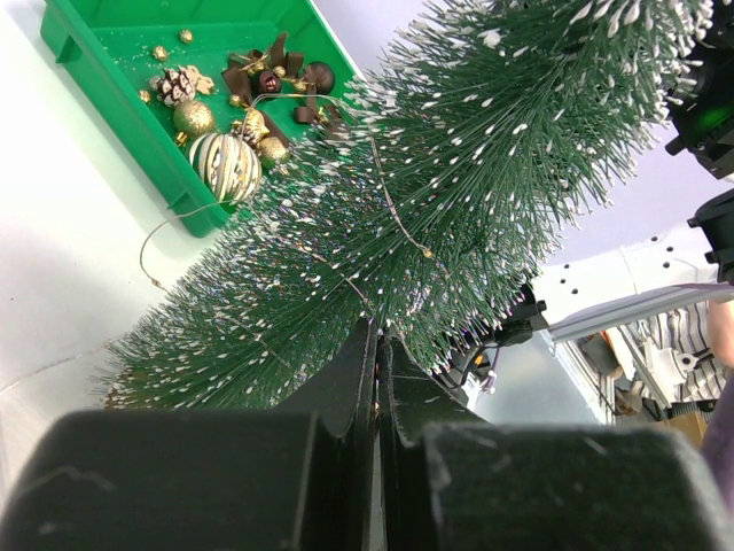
Along the camera's viewing axis, the spot at x=712, y=231 is 19.3 inches out.
As far as I can tell, the spot at x=621, y=352 is 42.8 inches from the camera.
Looking through the camera, the spot at x=9, y=299 is about 11.6 inches away.
The distance separating the spot at x=15, y=142 and the spot at x=653, y=356 is roughly 55.7 inches.
The estimated depth of the spot at x=302, y=184 from the camera is 6.8 inches.
From where the picture was taken, the spot at x=653, y=356 is about 48.4 inches away.
